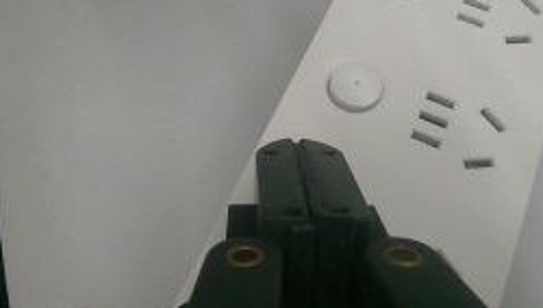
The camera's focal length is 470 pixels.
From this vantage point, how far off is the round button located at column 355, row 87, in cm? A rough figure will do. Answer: 13 cm
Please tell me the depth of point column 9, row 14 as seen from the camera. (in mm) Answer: 172 mm
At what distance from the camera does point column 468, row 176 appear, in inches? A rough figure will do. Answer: 5 in
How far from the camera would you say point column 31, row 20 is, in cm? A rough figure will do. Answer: 17 cm
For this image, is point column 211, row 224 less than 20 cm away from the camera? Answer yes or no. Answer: yes
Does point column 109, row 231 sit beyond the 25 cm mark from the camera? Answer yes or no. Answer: no
